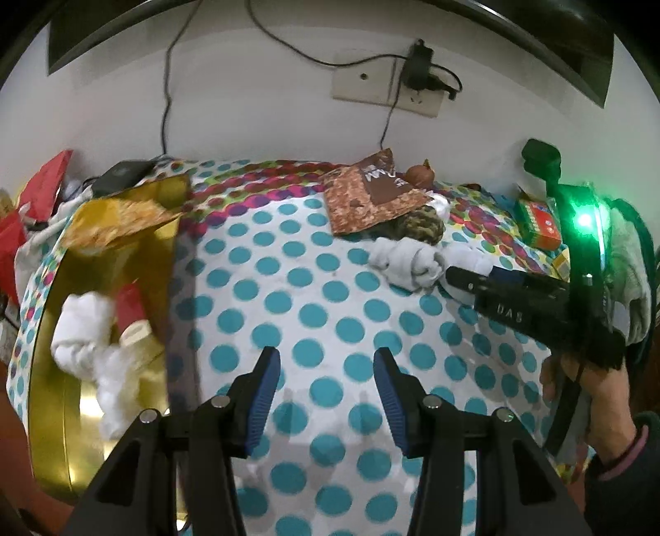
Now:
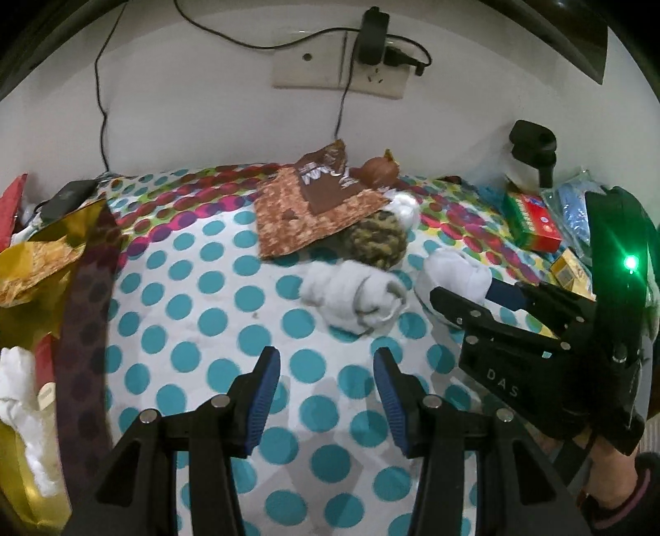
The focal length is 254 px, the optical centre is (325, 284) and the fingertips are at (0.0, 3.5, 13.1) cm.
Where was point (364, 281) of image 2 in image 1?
[419, 251]
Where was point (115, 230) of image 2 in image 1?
[189, 204]
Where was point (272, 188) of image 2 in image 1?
[340, 181]
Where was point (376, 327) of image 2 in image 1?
[424, 286]
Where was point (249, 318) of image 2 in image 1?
[329, 276]
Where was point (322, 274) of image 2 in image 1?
[387, 245]
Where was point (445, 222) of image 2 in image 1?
[467, 220]
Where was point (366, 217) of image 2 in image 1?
[415, 209]
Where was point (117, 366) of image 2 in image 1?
[208, 311]
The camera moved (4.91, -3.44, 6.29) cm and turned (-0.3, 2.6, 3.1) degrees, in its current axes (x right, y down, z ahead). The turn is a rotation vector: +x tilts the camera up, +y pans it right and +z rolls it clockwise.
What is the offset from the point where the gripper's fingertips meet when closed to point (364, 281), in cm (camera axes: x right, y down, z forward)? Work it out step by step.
In image 1: (419, 251)
Lens distortion: too large to triangulate
Estimated depth ≈ 15.7 cm
Right of the camera = (x − centre x) × depth / focal length = (364 − 325) × 15.7 / 254 = 2.4 cm
Down from the camera = (y − centre y) × depth / focal length = (281 − 284) × 15.7 / 254 = -0.2 cm
Offset = (right, down, depth) − fingertips = (2.4, -0.2, 15.7) − (0.0, 3.5, 13.1) = (2.4, -3.7, 2.6) cm
Would the fingertips close on that exact spot? no
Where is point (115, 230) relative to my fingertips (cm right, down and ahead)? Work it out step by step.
In image 1: (189, 204)
Lens distortion: too large to triangulate
Estimated depth ≈ 19.8 cm
Right of the camera ≈ -22.6 cm
Down from the camera ≈ -5.9 cm
Offset = (right, down, depth) − fingertips = (-22.6, -5.9, 19.8) − (0.0, 3.5, 13.1) = (-22.6, -9.4, 6.7) cm
Would the fingertips close on that exact spot? no
